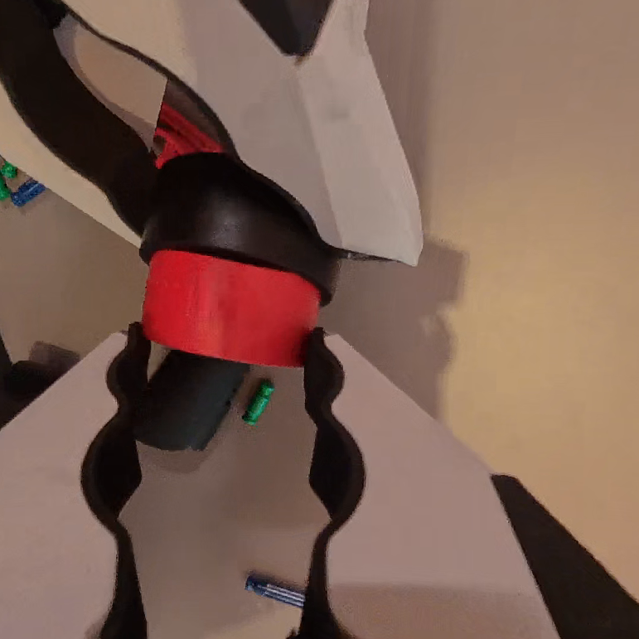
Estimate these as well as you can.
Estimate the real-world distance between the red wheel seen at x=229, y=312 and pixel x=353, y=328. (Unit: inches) 4.7
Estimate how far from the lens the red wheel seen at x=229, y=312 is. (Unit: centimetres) 12.9
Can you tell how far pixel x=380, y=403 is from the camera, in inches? 4.3
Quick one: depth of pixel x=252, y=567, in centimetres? 26.7
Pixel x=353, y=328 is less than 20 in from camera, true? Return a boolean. true
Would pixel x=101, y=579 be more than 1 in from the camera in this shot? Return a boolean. true
